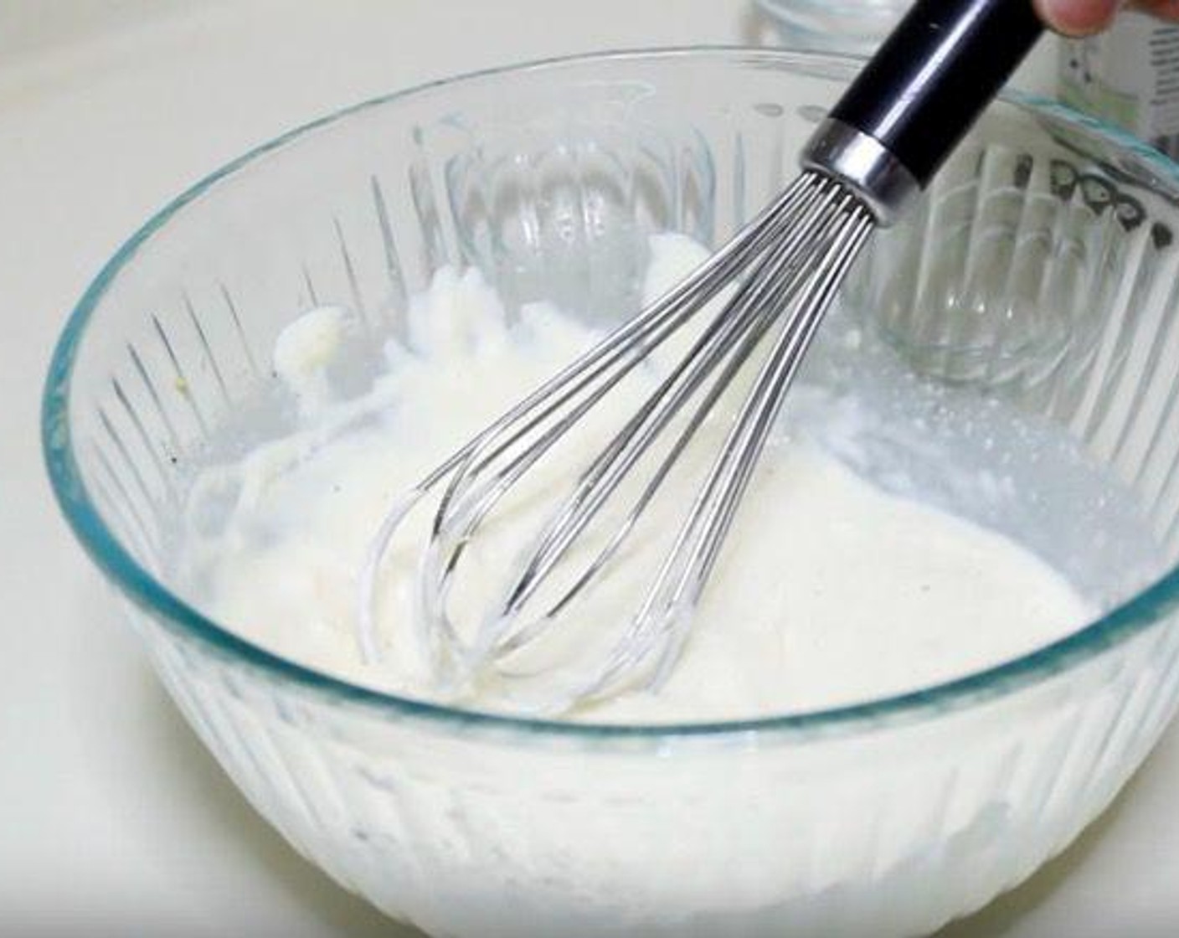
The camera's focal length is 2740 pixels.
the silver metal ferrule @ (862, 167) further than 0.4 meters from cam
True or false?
True

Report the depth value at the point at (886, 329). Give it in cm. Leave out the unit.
72.2

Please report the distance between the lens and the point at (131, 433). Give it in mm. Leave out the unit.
633

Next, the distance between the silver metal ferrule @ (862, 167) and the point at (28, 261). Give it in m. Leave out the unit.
0.328

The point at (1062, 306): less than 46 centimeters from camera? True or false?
False

